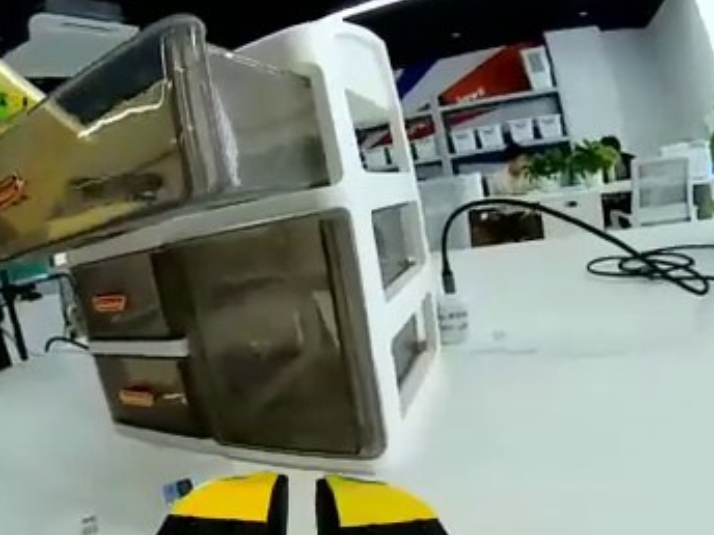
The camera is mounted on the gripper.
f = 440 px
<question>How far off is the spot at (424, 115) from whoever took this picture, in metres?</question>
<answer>Around 4.910 metres.</answer>
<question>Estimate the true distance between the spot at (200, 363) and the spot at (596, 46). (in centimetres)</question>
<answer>Around 518.3 centimetres.</answer>
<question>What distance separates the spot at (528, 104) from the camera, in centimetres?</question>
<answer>Around 437.6 centimetres.</answer>
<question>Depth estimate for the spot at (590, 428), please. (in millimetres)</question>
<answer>Around 210 millimetres.</answer>
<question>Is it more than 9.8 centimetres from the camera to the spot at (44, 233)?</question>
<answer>Yes.</answer>
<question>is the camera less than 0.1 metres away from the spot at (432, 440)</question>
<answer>No.</answer>
